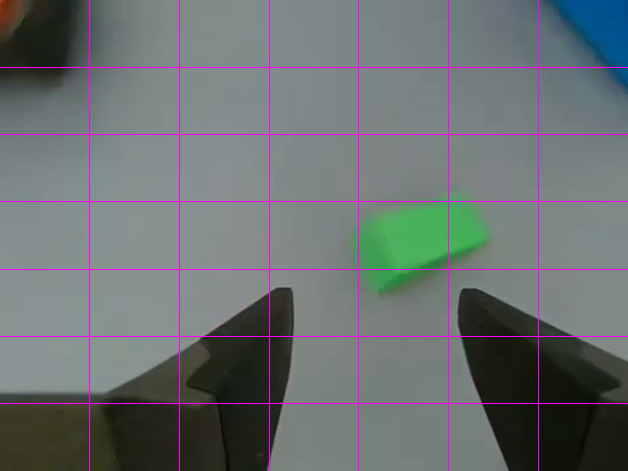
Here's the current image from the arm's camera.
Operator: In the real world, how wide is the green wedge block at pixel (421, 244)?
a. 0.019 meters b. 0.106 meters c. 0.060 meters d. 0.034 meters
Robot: d
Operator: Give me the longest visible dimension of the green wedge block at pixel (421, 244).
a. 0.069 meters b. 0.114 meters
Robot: a
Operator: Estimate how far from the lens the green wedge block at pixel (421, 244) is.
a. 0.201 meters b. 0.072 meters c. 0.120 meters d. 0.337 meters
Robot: a
